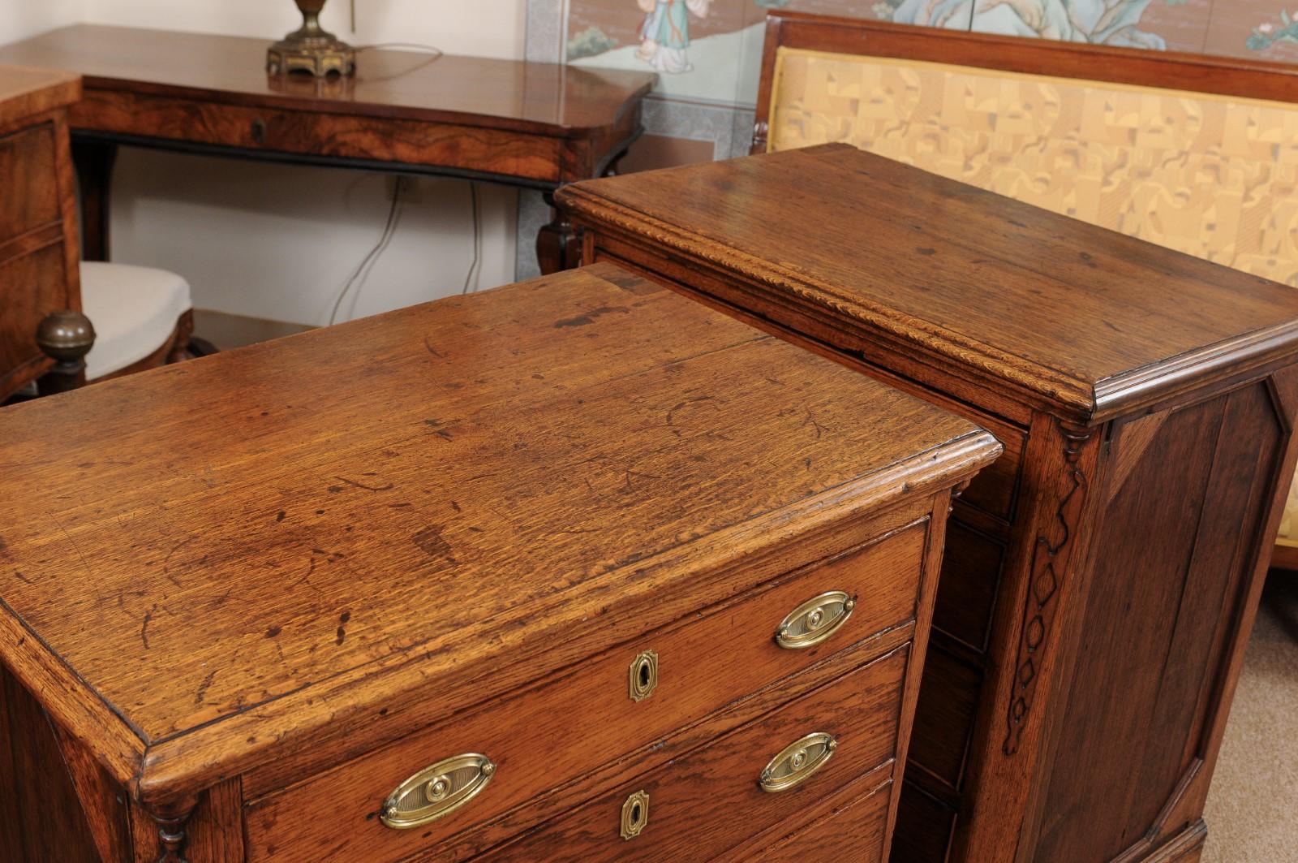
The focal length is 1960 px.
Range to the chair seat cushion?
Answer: 2.82 meters
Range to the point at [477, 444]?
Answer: 1.93 meters
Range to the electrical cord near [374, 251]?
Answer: 3.61 meters
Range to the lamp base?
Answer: 3.21 meters
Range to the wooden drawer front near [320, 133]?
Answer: 3.11 meters
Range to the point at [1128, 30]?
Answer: 3.16 meters
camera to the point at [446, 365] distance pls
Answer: 2.04 meters
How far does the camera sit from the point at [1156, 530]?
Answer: 2.15 meters
